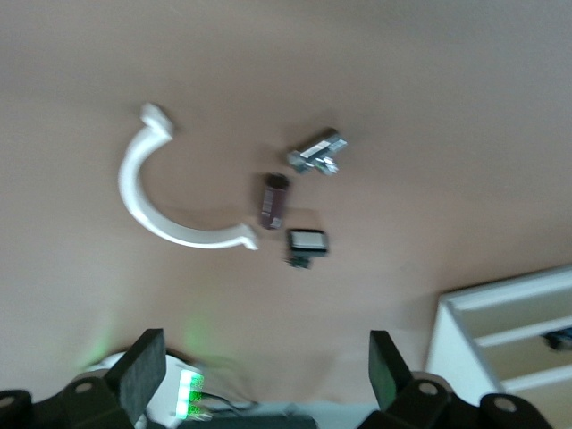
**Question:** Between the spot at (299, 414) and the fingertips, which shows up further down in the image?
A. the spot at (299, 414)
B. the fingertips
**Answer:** A.

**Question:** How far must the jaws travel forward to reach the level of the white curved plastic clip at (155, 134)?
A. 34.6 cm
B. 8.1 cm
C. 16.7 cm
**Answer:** C.

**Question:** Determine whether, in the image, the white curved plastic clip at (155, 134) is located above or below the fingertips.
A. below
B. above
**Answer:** B.

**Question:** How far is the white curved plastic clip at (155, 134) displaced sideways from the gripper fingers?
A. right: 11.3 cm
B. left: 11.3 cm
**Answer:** B.

